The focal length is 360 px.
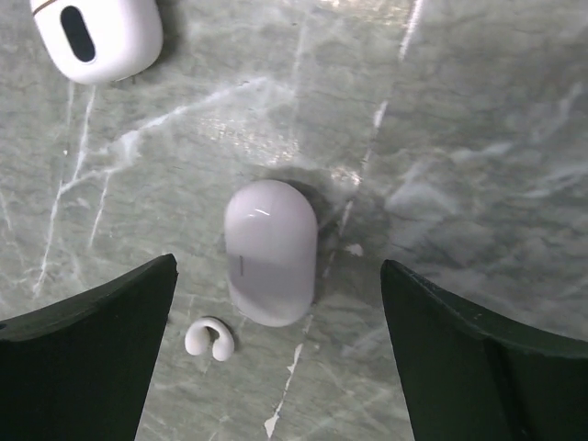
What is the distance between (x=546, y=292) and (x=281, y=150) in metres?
0.116

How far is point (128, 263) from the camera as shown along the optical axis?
8.38 inches

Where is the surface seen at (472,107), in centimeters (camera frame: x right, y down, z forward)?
(6.0, -3.8, 11.9)

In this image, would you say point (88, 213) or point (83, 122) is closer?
point (83, 122)

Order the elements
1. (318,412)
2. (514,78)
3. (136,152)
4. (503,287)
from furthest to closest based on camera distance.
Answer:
(318,412) > (136,152) > (503,287) > (514,78)

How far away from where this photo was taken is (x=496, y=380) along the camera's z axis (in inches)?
2.53

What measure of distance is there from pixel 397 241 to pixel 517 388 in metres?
0.091

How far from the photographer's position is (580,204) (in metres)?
0.119

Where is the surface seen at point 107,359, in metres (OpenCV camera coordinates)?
(-0.050, 0.037, 0.095)

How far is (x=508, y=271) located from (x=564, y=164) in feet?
0.140

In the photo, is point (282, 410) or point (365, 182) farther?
point (282, 410)

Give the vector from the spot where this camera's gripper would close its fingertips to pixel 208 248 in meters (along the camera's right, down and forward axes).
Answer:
(-0.038, -0.004, 0.036)

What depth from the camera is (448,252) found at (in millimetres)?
141

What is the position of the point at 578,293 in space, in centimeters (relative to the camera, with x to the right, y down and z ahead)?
(10.4, 2.6, 13.0)

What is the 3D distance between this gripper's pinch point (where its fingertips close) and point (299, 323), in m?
0.049

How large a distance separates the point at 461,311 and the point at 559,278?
0.069 metres

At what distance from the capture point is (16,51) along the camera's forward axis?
181 millimetres

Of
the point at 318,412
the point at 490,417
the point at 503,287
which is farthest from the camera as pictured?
the point at 318,412

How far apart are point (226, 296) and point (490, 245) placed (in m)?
0.129

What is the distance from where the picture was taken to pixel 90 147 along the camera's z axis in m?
0.188

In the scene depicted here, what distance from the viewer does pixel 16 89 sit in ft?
0.626

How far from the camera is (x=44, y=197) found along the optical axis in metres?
0.217

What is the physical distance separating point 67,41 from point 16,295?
8.86 inches

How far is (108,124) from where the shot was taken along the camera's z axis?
0.583 ft

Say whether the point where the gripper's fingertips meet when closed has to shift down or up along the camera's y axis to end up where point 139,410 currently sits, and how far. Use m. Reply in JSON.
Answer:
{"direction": "down", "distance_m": 0.044}

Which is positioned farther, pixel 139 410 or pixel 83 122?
pixel 83 122

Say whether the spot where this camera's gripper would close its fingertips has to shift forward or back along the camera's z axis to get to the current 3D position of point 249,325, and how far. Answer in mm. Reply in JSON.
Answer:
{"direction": "forward", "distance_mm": 47}
